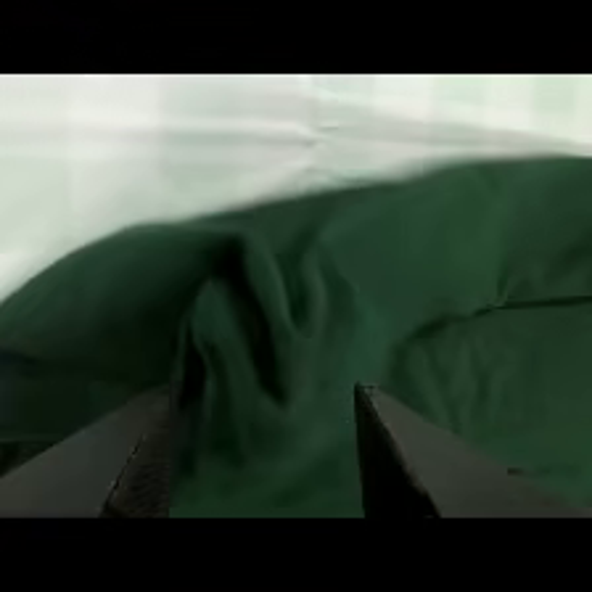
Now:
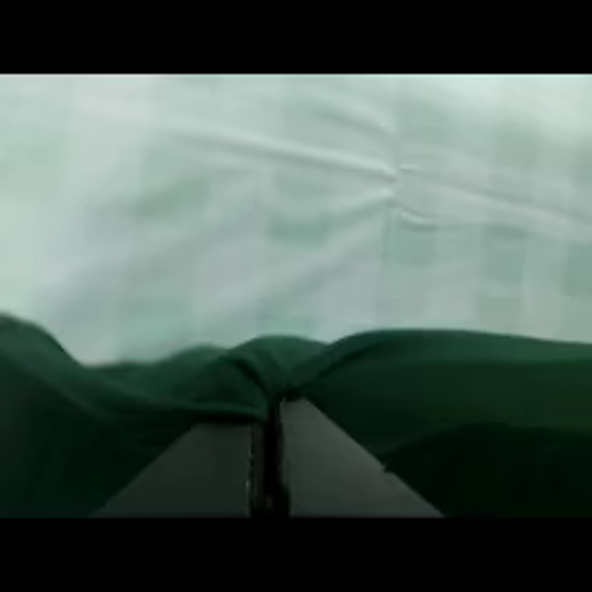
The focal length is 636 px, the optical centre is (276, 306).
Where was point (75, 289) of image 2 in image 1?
out of view
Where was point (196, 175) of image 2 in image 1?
[53, 175]
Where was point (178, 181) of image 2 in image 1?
[28, 187]
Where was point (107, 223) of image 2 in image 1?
out of view
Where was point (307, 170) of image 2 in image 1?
[204, 145]
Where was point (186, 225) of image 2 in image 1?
[49, 245]
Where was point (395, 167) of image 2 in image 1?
[317, 124]
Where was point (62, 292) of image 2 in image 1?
out of view
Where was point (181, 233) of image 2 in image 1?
[43, 257]
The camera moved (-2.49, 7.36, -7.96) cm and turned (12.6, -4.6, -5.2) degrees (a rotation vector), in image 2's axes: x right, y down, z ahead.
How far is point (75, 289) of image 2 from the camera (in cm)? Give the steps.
In image 1: out of view, so can't triangulate
Estimated depth: about 34.0 cm
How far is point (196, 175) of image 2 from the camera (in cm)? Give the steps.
In image 1: (53, 175)
Lens distortion: small
Without the rotation = (53, 175) rotated by (-12.6, 4.6, 5.2) degrees = (119, 302)
Parallax in y = 302 - 175 = 127 px
Pixels from centre = 302 - 306 = -4 px
Depth = (focal length * move down - pixels from centre * move ahead) / parallax = (636 * 7.36 - (-4) * (-7.96)) / 127 = (4680.96 - 31.84) / 127 = 4649.12 / 127 = 36.6 cm
